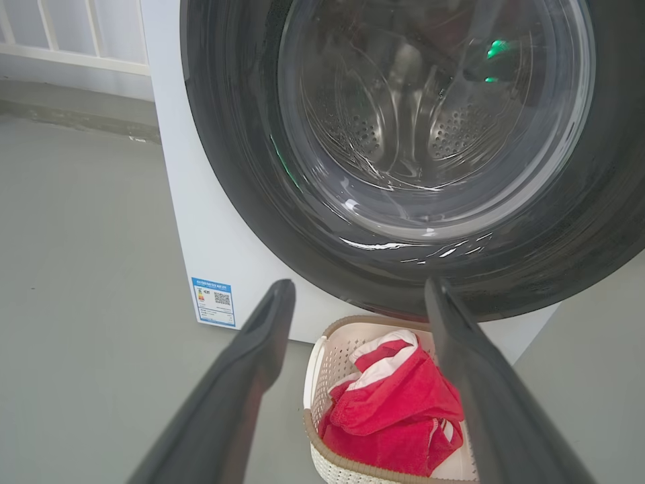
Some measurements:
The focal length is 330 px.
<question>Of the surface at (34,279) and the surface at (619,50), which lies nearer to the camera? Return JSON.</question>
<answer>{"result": "surface at (619,50)"}</answer>
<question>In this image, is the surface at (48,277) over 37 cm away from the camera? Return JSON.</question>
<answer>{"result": true}</answer>
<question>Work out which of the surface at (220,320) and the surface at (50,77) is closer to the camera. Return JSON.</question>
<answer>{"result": "surface at (220,320)"}</answer>
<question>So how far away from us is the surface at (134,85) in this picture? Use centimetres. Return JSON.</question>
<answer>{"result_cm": 121.7}</answer>
